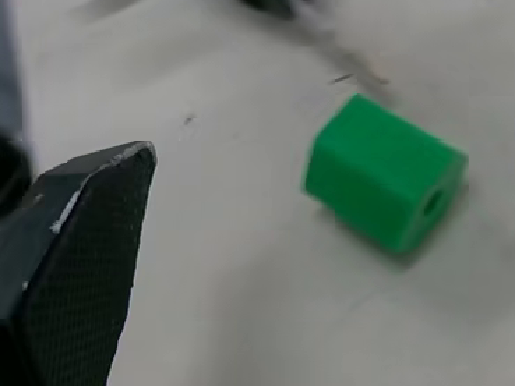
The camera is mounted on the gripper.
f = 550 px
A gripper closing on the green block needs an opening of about 3.6 cm.
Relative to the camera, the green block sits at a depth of 11.9 cm.
